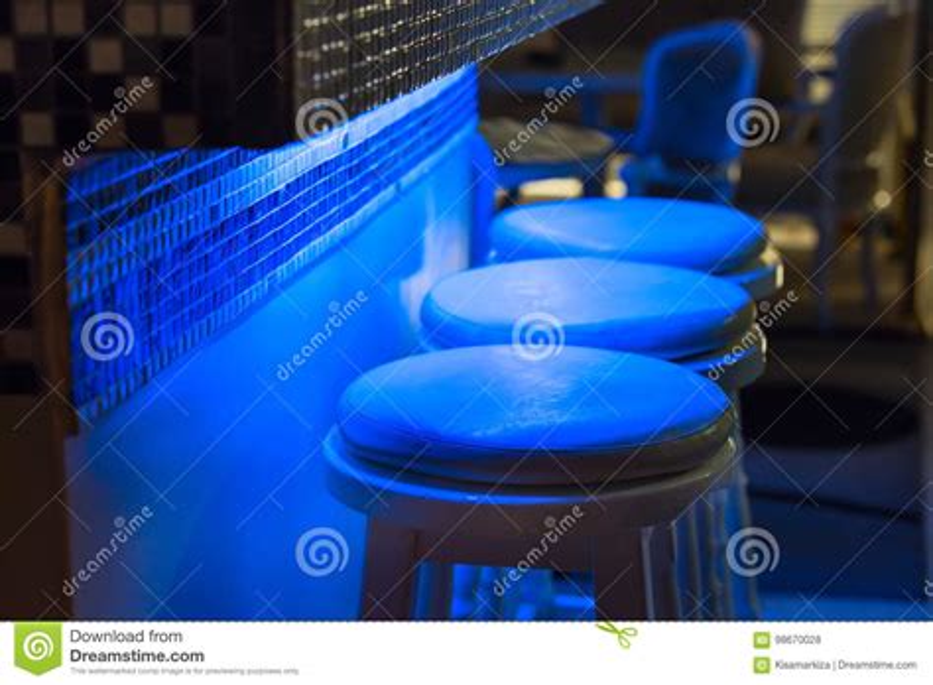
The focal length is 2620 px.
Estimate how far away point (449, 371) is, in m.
2.473
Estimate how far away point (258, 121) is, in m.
2.043
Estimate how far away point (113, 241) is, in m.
2.266
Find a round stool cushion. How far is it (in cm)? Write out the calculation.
Position in the image: (532, 418)
Edge pixels: (339, 414), (733, 422)
Size in pixels = √((733 − 339)² + (422 − 414)²) = 394 px
Actual size ≈ 35.7 cm
Depth = focal length × actual size / size in pixels = 2620 × 35.7 / 394 = 237.4 cm
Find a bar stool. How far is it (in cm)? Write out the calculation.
Position in the image: (526, 465)
Edge pixels: (329, 477), (731, 457)
Size in pixels = √((731 − 329)² + (477 − 457)²) = 402 px
Actual size ≈ 36.3 cm
Depth = focal length × actual size / size in pixels = 2620 × 36.3 / 402 = 236.6 cm
